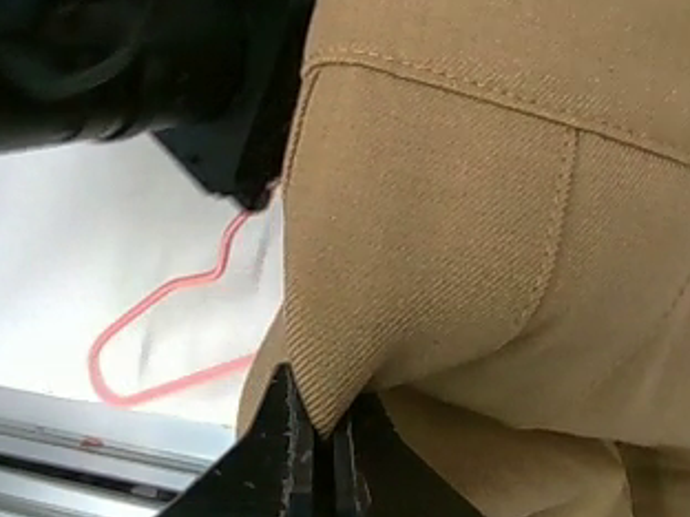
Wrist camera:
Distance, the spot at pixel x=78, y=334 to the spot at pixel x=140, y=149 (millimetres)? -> 104 millimetres.
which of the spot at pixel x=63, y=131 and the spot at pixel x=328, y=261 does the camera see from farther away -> The spot at pixel x=63, y=131.
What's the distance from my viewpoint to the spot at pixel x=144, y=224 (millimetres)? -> 453 millimetres.
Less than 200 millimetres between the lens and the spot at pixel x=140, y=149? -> No.
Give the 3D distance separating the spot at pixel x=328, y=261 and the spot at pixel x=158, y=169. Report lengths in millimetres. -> 356 millimetres.
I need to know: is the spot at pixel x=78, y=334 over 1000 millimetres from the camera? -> No.
